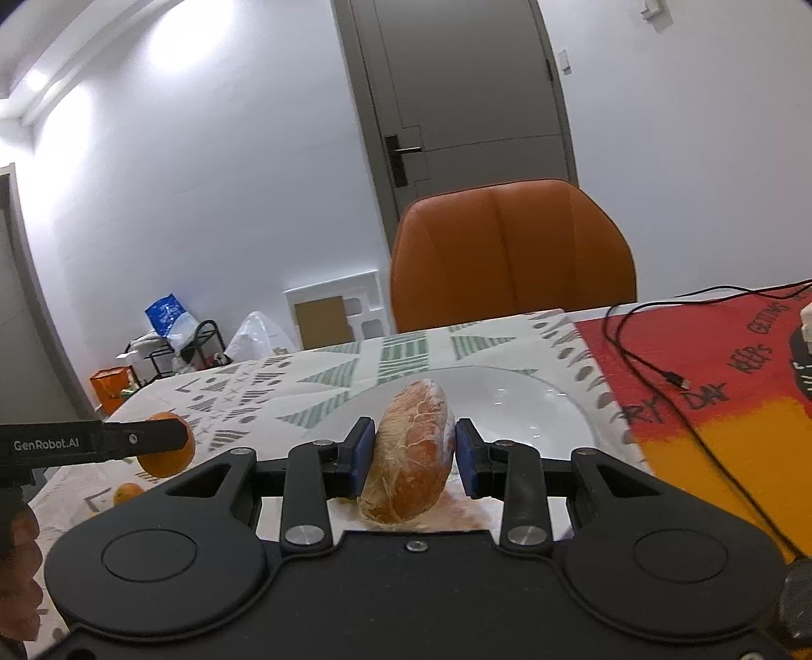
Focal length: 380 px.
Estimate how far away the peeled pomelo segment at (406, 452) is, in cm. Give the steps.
True size: about 2.5 cm
Endpoints: (375, 444), (451, 464)
Size in the image = sqrt((451 - 375)^2 + (464 - 444)^2) = 79 px
Depth = focal length * true size / size in the image = 380 * 2.5 / 79 = 12.0 cm
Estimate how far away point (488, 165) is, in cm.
148.8
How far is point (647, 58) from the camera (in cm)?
66.4
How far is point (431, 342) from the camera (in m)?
0.466
